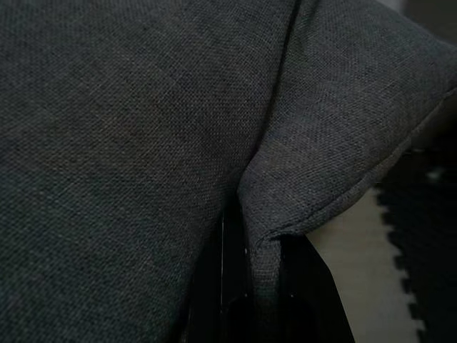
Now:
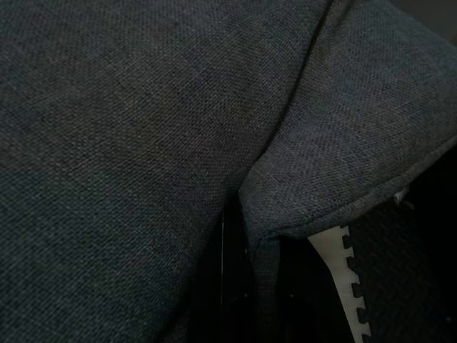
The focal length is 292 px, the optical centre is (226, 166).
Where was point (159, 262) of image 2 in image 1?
moved
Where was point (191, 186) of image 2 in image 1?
moved
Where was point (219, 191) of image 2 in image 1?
moved
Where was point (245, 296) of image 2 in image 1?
on the gripper
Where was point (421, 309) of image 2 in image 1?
out of view
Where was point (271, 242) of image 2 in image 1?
moved
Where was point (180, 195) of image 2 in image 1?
moved
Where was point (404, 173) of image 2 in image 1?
on the gripper
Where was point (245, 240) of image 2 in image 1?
on the gripper
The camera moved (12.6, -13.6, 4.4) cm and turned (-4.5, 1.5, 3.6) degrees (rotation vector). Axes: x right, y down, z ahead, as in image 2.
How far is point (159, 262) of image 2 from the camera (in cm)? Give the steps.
Match in image 1: it moved, so can't triangulate
Depth by eye ≈ 6.9 cm
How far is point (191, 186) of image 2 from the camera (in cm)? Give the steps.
Match in image 1: it moved, so can't triangulate
Depth by eye ≈ 7.5 cm
